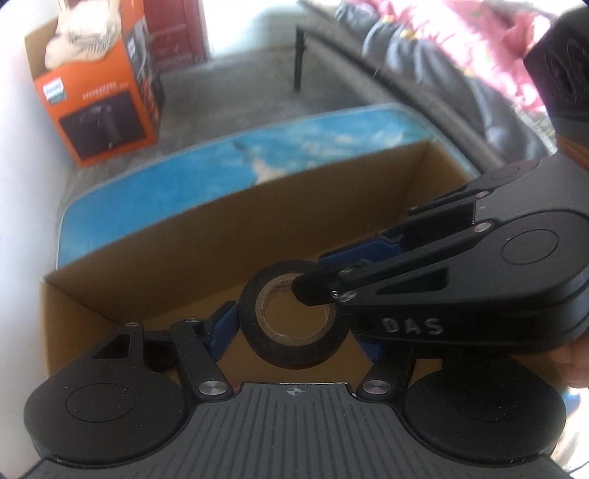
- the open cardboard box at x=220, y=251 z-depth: 186 millimeters
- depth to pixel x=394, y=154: 185 millimeters
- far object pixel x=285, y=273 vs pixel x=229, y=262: pixel x=229, y=262
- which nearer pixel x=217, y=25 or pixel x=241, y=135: pixel x=241, y=135
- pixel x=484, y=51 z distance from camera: 427 millimeters
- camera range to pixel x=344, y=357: 207 millimeters
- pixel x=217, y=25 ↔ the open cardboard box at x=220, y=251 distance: 1766 millimeters
